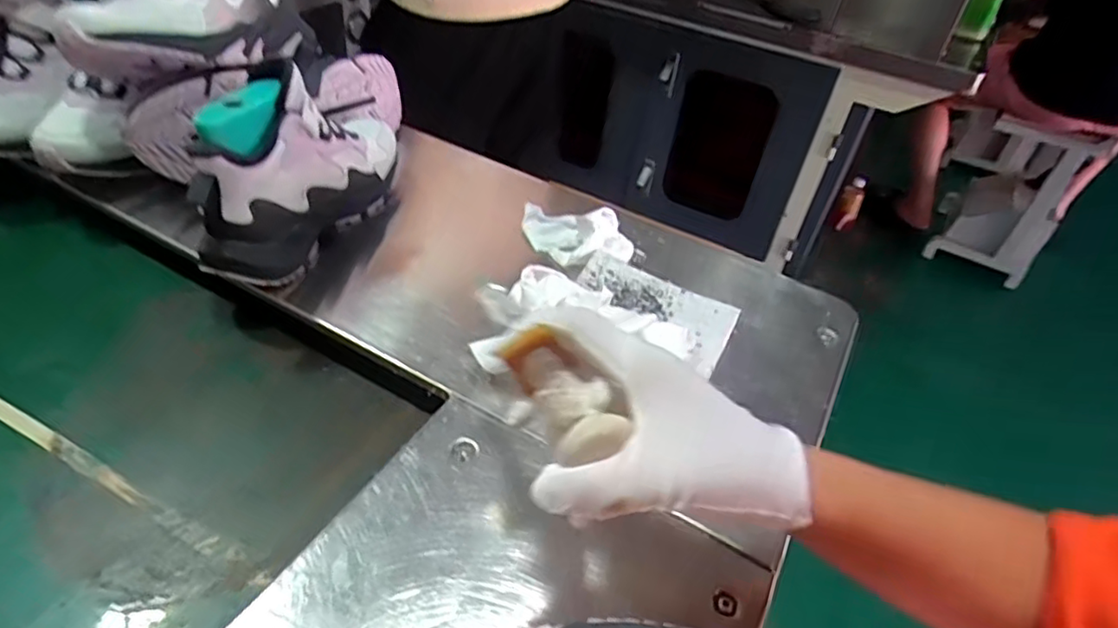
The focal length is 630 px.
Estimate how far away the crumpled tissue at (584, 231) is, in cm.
58.1
